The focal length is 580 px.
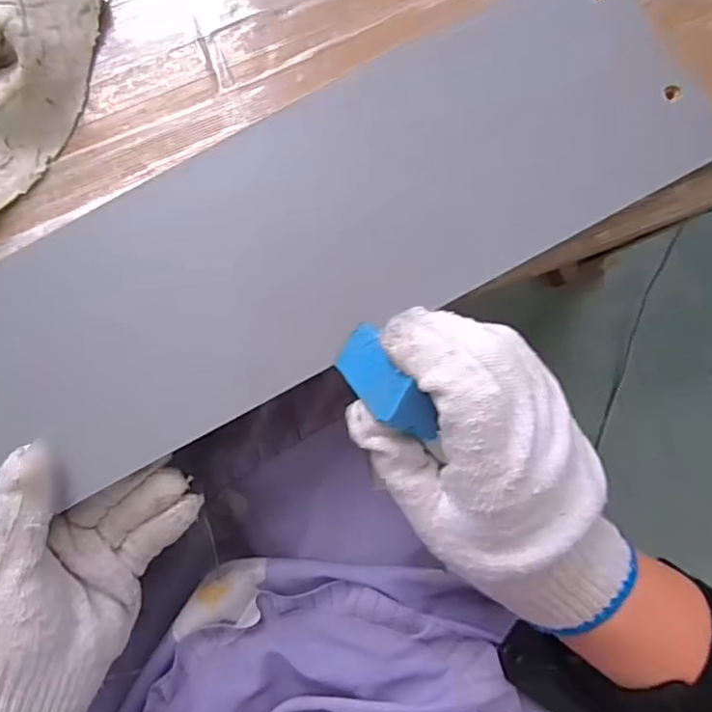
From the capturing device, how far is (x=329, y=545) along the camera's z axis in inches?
14.30

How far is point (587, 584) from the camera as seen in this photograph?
0.263 m

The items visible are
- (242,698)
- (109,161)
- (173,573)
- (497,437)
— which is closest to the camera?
(497,437)

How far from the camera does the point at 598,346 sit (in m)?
1.138

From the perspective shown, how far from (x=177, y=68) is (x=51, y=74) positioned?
0.066 metres

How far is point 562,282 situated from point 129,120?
93.7 centimetres

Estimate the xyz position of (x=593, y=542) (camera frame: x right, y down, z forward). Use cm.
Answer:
(9.6, 7.7, 27.1)

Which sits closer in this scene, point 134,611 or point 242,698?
point 134,611

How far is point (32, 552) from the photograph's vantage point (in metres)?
0.249

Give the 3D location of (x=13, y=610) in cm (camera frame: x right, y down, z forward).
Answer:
(-14.9, 11.0, 24.1)

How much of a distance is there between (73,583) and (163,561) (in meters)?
0.144

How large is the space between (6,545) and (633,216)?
0.342 m

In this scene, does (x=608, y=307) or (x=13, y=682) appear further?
(x=608, y=307)

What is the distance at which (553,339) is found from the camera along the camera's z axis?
111.8 cm

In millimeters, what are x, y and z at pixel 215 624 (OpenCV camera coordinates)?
(-87, 159, 353)

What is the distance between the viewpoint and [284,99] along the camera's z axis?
11.74 inches

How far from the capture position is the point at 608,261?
1.104m

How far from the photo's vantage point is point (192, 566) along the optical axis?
1.381ft

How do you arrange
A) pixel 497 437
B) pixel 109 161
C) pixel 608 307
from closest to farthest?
pixel 497 437
pixel 109 161
pixel 608 307

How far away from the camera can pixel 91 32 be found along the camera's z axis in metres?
0.285

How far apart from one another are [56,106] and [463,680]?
381 mm

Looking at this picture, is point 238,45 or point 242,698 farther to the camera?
point 242,698

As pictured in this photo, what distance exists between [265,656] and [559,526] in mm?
206
